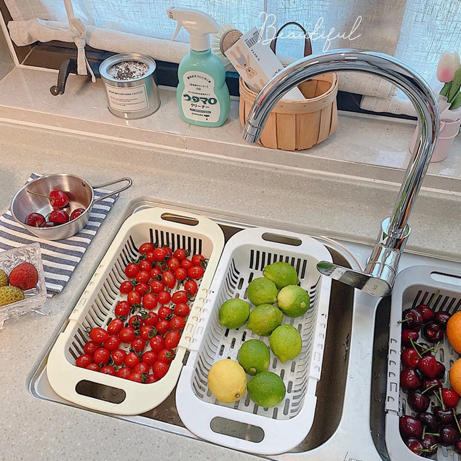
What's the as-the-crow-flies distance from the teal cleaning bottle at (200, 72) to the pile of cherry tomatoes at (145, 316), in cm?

About 40.7 cm apart.

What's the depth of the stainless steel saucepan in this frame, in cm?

It's about 119.6 cm away.

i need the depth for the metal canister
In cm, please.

It's roughly 121.3 cm from the lens.

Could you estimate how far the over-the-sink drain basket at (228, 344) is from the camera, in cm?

108.8 cm or so.

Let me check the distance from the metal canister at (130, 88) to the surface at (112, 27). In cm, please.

Around 15.3 cm.

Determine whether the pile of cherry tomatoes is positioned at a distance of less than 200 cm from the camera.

Yes

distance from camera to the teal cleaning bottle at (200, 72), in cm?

Around 115.7 cm.

